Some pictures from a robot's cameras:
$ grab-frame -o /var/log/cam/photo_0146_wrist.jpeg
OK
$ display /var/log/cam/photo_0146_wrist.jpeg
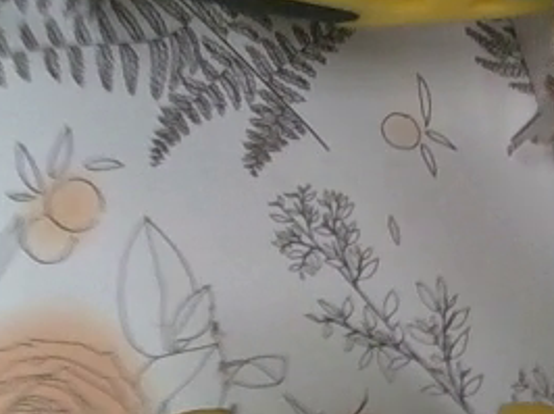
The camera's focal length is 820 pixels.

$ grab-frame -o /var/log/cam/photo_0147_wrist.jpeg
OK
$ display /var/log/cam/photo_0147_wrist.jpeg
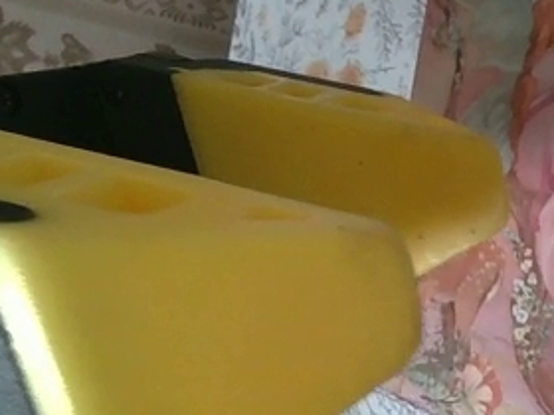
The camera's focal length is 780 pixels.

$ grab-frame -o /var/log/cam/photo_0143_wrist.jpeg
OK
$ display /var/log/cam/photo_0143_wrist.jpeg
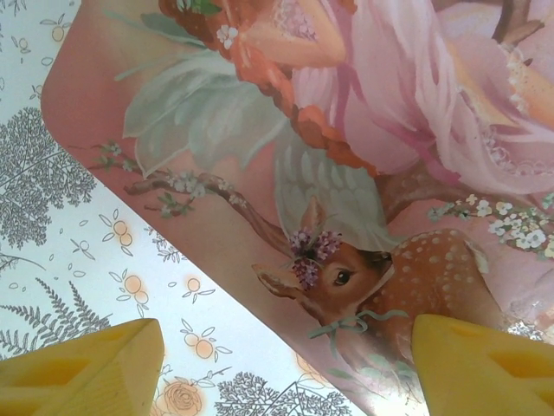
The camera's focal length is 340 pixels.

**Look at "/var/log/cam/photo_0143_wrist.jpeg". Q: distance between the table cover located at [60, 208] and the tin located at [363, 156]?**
21.0 centimetres

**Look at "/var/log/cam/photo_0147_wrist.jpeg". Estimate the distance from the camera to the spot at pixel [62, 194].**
8.0 centimetres

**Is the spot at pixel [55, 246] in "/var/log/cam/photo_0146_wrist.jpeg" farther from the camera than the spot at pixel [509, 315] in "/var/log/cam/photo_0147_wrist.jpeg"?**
no

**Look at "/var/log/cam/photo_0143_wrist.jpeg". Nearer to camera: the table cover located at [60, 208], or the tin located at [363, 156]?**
the tin

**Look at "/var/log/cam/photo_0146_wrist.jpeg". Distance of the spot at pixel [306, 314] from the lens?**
15.7 centimetres

